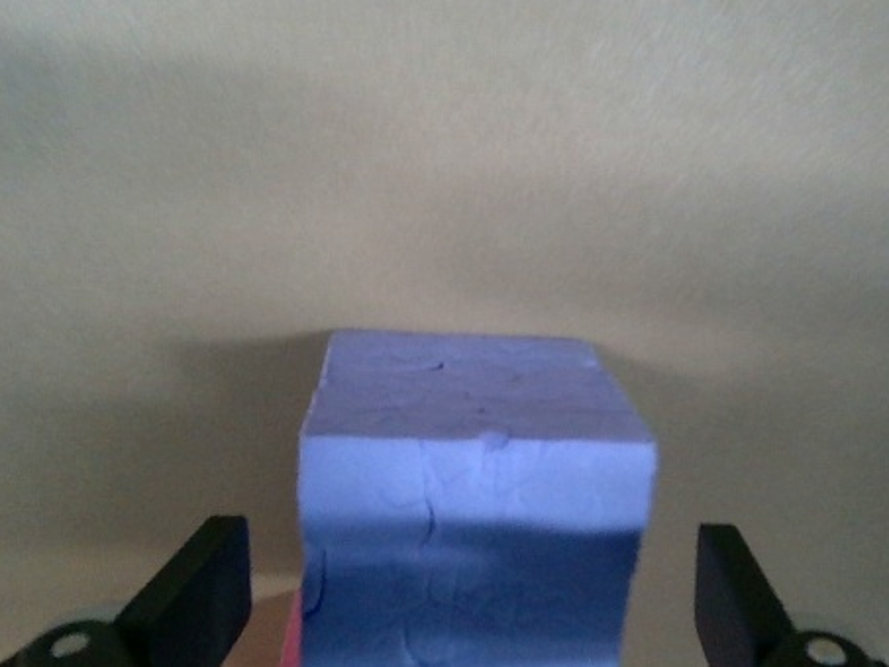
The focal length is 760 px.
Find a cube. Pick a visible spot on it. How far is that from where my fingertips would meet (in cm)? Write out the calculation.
Where the fingertips would meet: pixel (474, 562), depth ≈ 16.4 cm
Cube: pixel (479, 467), depth ≈ 12.1 cm
Ahead = object depth − fingertip depth = 12.1 − 16.4 = -4.3 cm
Right of the fingertips ≈ 0.4 cm
Down from the fingertips ≈ -3.2 cm
Straight-line distance = √(ahead² + right² + down²) = √((-4.3)² + 0.4² + (-3.2)²) = 5.4 cm
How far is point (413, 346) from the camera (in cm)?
16.5
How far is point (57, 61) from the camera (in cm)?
15.1
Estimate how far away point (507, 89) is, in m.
0.17
